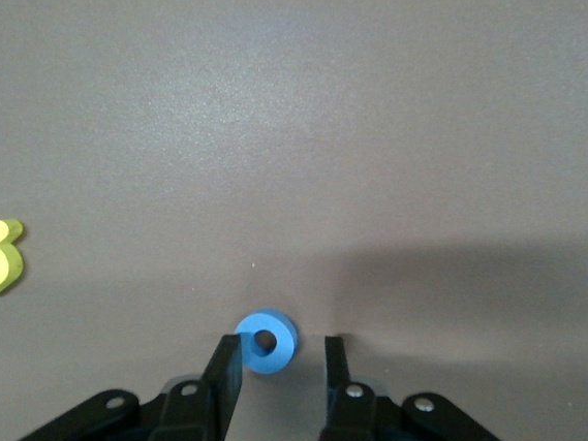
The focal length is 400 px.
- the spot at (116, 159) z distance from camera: 17.5 cm.
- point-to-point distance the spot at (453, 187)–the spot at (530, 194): 2.8 cm.
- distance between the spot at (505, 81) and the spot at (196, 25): 12.4 cm.
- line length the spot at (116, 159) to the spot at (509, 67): 16.3 cm.
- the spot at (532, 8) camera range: 14.1 cm.
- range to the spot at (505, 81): 14.5 cm.
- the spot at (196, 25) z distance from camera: 16.5 cm.
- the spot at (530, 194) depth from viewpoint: 14.6 cm.
